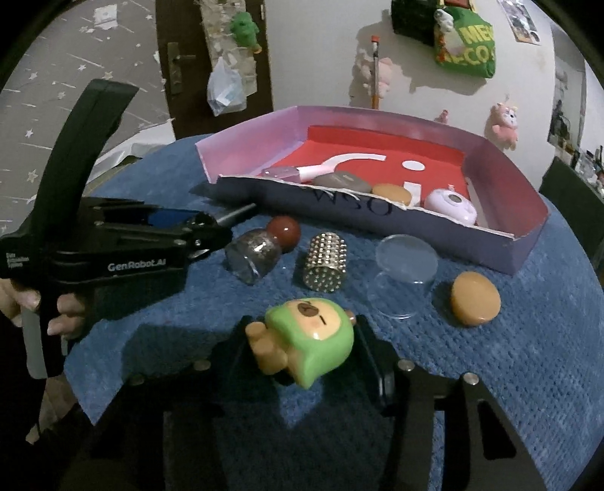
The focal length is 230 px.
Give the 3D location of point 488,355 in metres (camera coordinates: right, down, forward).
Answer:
(0.112, 0.056, 0.097)

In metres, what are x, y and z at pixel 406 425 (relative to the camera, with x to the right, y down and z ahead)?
(0.027, 0.042, 0.045)

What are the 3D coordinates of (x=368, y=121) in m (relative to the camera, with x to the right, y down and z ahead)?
(0.100, -0.215, 0.296)

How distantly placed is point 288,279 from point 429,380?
0.108m

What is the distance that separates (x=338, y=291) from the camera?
0.470 ft

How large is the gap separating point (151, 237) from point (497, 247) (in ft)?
0.745

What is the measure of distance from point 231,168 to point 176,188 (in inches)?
3.86

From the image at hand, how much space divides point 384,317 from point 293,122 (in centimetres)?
33.6

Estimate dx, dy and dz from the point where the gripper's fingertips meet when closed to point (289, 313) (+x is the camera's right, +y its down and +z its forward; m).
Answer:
(-0.007, -0.015, -0.032)

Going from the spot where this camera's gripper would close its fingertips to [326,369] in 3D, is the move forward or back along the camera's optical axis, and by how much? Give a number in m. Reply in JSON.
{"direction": "back", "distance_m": 0.038}

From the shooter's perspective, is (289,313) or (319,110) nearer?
(289,313)

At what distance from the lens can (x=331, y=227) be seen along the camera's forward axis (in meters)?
0.188

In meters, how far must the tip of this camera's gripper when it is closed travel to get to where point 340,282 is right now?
0.033

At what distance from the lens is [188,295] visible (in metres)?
0.148

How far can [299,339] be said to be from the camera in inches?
3.47

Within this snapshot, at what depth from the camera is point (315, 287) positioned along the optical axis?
0.466 ft

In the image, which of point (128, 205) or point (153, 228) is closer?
point (153, 228)

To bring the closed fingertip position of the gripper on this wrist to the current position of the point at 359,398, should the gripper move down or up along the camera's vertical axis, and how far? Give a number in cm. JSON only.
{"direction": "down", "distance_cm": 2.9}

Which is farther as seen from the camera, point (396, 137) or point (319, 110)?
point (319, 110)

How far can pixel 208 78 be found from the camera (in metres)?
0.758

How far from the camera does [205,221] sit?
17.9cm

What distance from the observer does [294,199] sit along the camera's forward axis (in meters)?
0.181

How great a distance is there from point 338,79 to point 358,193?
4.356 ft

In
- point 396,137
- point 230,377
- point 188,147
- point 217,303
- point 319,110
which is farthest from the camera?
point 188,147

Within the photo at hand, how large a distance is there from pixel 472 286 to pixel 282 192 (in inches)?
6.04

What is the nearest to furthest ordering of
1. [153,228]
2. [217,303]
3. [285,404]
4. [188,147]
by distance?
[285,404] < [153,228] < [217,303] < [188,147]

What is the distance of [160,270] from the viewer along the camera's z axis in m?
0.104
